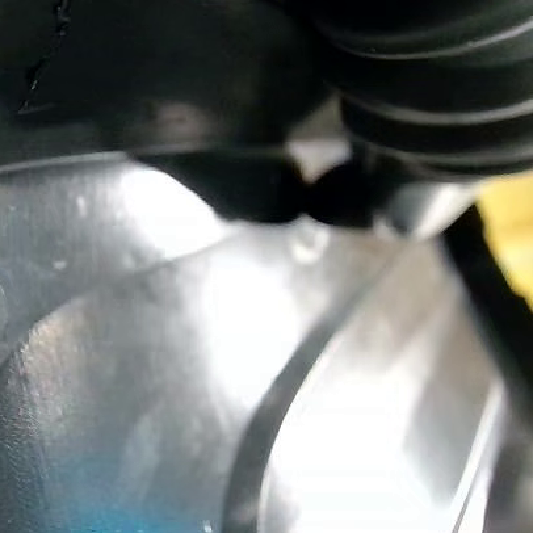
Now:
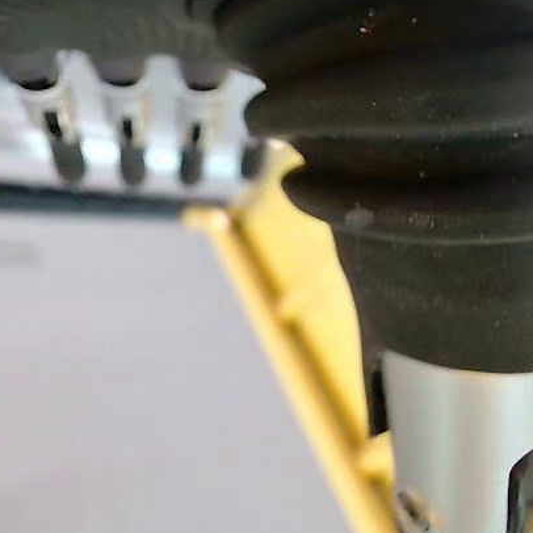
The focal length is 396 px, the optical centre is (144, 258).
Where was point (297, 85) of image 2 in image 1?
on the gripper
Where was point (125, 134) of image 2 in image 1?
moved
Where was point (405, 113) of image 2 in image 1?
on the gripper
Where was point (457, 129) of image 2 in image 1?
on the gripper
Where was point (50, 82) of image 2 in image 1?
on the gripper
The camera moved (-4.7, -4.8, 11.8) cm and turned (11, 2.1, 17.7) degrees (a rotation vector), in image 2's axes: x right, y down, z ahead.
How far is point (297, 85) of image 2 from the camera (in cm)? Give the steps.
In image 1: it moves with the camera, so can't triangulate
Estimated depth ≈ 5.8 cm
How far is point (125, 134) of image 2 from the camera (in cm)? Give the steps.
In image 1: it moved, so can't triangulate
Estimated depth ≈ 15.0 cm
